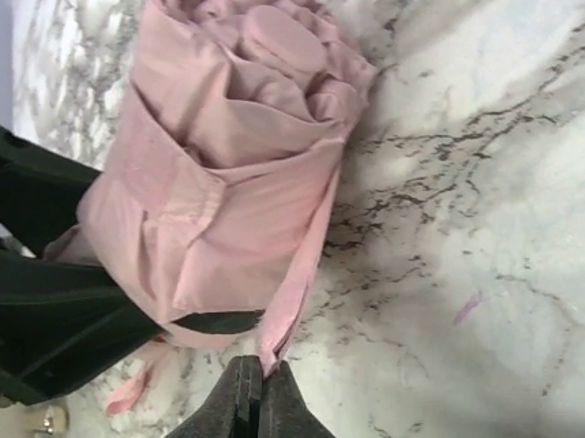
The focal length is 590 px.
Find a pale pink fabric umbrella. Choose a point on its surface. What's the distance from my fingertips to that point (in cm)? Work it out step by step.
Where the fingertips would meet: at (264, 372), depth ≈ 14.9 cm
Pale pink fabric umbrella: at (203, 212), depth ≈ 16.6 cm
Ahead = object depth - fingertip depth = 16.6 - 14.9 = 1.7 cm
Right of the fingertips ≈ -1.8 cm
Down from the fingertips ≈ -4.3 cm
Total distance = √(ahead² + right² + down²) = √(1.7² + (-1.8)² + (-4.3)²) = 5.0 cm
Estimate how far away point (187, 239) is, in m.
0.173
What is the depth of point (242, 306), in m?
0.191
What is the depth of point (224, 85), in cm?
14.4
